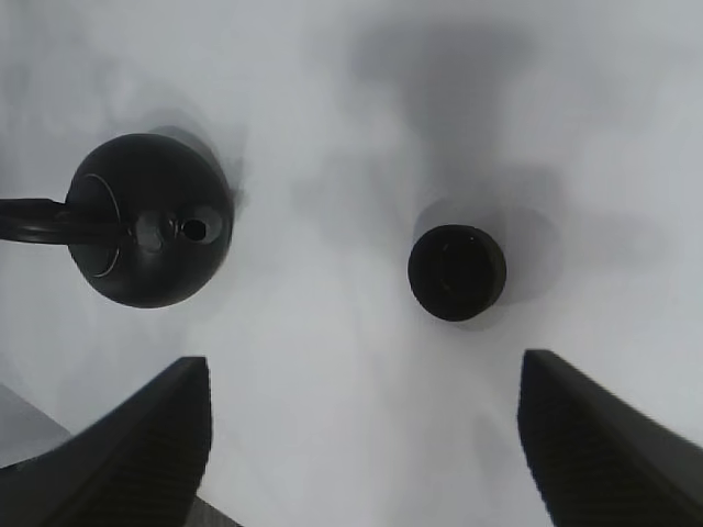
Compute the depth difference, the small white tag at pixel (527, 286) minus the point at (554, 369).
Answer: This photo doesn't show any small white tag.
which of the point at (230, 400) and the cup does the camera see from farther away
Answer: The point at (230, 400).
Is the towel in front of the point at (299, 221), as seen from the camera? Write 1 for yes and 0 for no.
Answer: I can't tell, because I don't see any towel.
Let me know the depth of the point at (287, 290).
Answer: 380 mm.
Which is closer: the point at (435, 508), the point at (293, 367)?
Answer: The point at (435, 508).
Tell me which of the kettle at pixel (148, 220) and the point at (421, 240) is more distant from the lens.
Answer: The kettle at pixel (148, 220).
